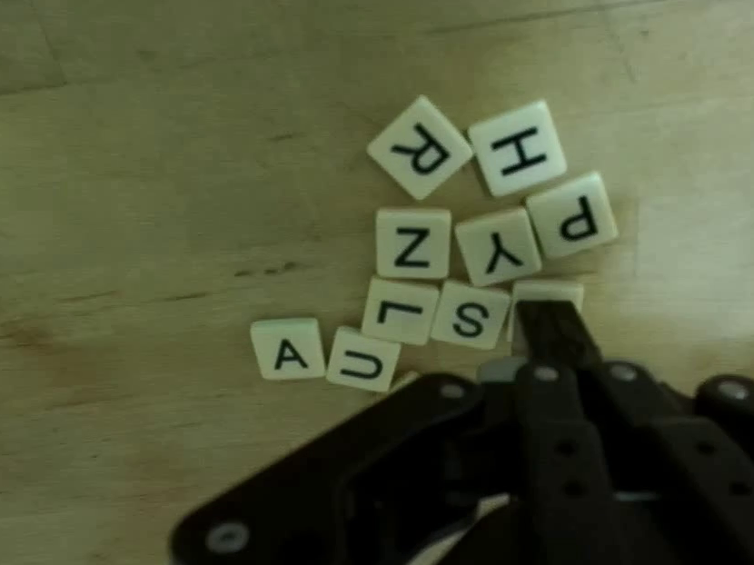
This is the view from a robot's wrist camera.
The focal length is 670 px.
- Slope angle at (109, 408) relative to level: 0 degrees
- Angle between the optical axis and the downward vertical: 32 degrees
